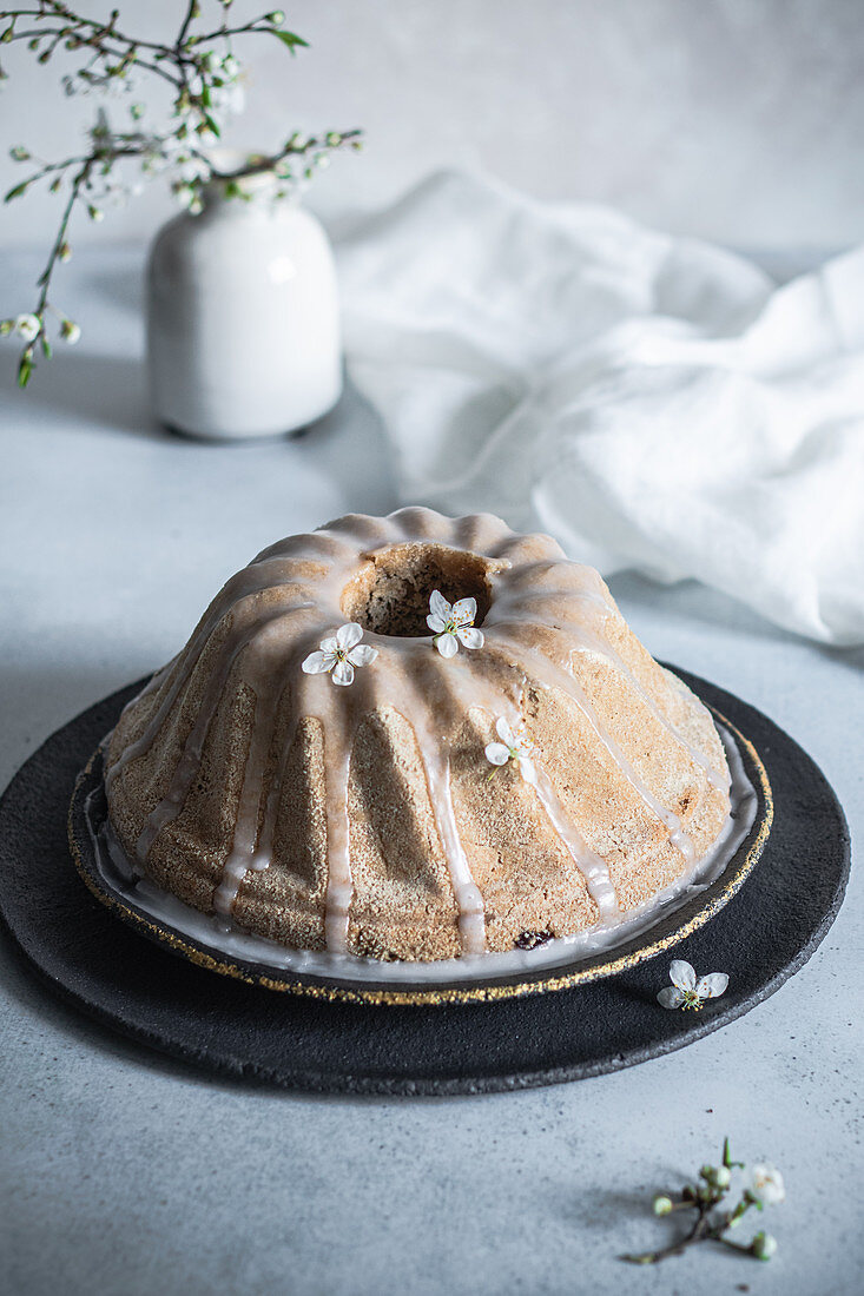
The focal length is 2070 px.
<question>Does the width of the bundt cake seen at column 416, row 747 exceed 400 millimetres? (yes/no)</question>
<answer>No</answer>
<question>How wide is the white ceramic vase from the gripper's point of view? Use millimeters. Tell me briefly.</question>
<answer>The white ceramic vase is roughly 104 millimetres across.</answer>
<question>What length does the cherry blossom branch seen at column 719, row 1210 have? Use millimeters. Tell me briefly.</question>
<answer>Tip to tip, the cherry blossom branch seen at column 719, row 1210 measures about 54 millimetres.</answer>
